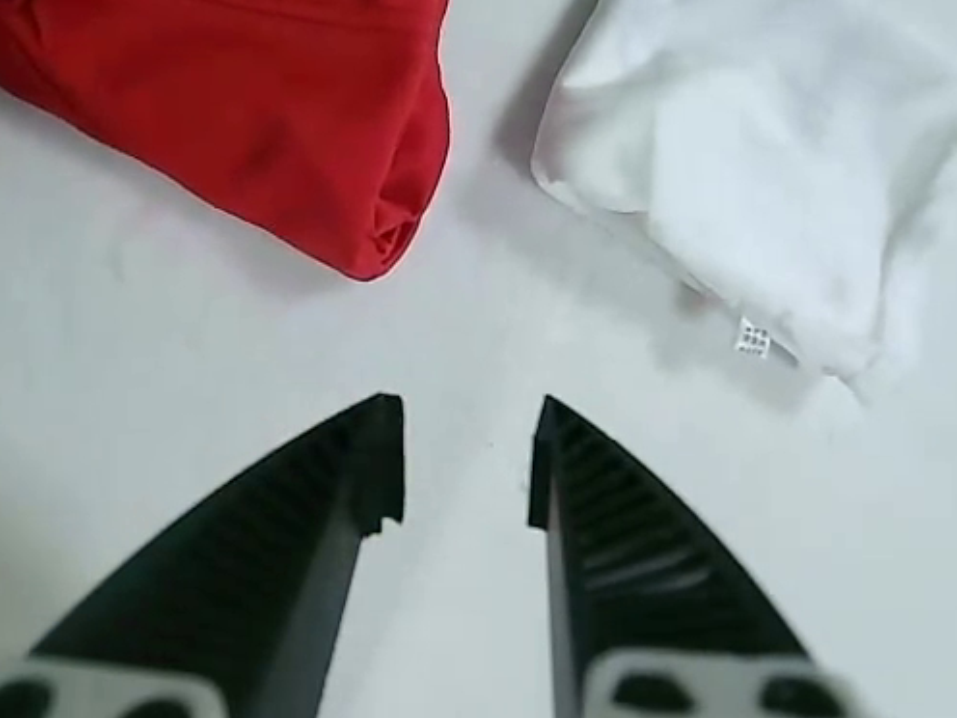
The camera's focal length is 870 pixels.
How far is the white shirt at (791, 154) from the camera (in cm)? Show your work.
Actual span ≈ 15.5 cm
Opposite edges: (588, 23), (920, 237)
Span in the image = √((920 - 588)² + (237 - 23)²) = 395 px
Depth = focal length × actual span / span in the image = 870 × 15.5 / 395 = 34.1 cm
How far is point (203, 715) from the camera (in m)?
0.073
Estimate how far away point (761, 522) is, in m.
0.330
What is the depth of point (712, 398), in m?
0.327
